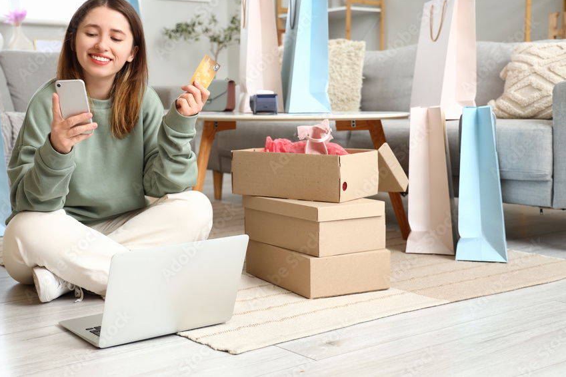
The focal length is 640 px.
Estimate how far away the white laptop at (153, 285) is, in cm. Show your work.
Edge pixels: (60, 321), (240, 282)
Actual size ≈ 32.8 cm
Size in the image = sqrt((240 - 60)^2 + (321 - 282)^2) = 184 px
Depth = focal length * actual size / size in the image = 640 * 32.8 / 184 = 114.1 cm
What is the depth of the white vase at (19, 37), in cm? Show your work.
Edge pixels: (7, 47), (34, 47)
Actual size ≈ 17.3 cm
Size in the image = 34 - 7 = 27 px
Depth = focal length * actual size / size in the image = 640 * 17.3 / 27 = 410.1 cm
